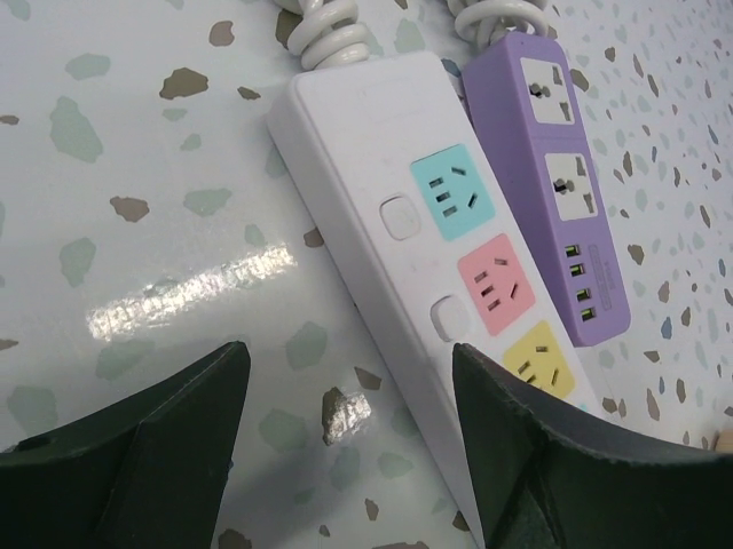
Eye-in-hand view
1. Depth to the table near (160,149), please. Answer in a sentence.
The distance from the camera to the table near (160,149) is 15.3 cm.
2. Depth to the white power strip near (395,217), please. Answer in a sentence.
The distance from the camera to the white power strip near (395,217) is 16.1 cm.
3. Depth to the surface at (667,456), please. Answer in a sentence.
The distance from the camera to the surface at (667,456) is 5.8 cm.
